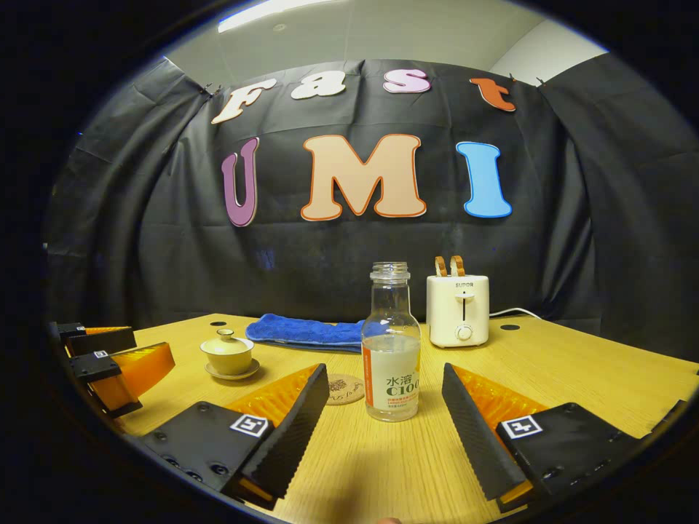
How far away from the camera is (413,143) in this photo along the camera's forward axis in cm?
62.9

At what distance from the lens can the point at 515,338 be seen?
406 millimetres

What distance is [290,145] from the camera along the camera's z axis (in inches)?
27.64

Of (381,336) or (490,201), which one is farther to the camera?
(490,201)

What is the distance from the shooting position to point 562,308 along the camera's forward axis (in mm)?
539

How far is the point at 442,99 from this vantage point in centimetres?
62.2

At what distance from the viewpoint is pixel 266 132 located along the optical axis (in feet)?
2.373

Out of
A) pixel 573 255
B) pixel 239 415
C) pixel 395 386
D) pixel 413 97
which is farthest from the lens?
pixel 413 97

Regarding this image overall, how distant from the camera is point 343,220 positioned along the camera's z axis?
2.218 feet

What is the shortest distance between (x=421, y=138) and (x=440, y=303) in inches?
23.05

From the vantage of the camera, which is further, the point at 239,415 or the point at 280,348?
the point at 280,348

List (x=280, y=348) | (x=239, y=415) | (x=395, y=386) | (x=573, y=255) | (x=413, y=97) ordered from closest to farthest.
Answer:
(x=239, y=415), (x=395, y=386), (x=280, y=348), (x=573, y=255), (x=413, y=97)

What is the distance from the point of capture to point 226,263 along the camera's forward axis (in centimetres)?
73.7

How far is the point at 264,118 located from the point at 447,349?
42.32 inches

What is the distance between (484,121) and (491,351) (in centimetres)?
85.7

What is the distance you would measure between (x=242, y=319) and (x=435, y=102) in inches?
43.52

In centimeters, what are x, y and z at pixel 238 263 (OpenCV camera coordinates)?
(-38.5, 0.2, 73.9)

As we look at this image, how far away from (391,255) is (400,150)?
0.377 meters

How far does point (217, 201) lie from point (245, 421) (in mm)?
871

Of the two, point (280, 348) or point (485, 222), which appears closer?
point (280, 348)

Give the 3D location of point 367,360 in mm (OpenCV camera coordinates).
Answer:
(14, 109, 209)

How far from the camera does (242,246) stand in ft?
2.428

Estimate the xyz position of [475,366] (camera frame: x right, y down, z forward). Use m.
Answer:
(0.203, 0.200, 0.310)
